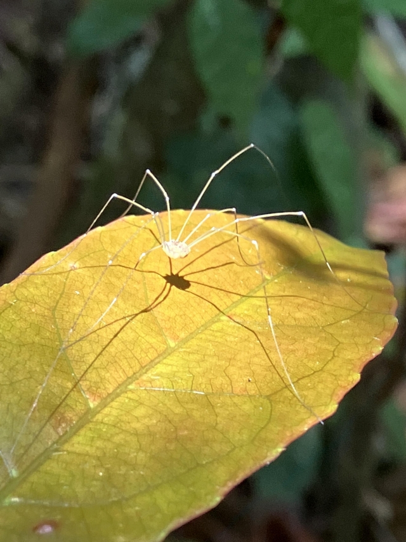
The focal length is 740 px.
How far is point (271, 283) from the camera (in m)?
0.112
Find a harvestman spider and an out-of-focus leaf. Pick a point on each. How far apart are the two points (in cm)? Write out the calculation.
Harvestman spider: at (187, 246), depth ≈ 12.3 cm
Out-of-focus leaf: at (331, 162), depth ≈ 21.1 cm
Difference in the image plane ≈ 4.7 cm
Depth difference = 21.1 − 12.3 = 8.8 cm
Total distance = √(difference in the image plane² + depth difference²) = √(4.7² + 8.8²) = 10.0 cm
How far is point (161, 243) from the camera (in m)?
0.121
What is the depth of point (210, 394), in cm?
9.7
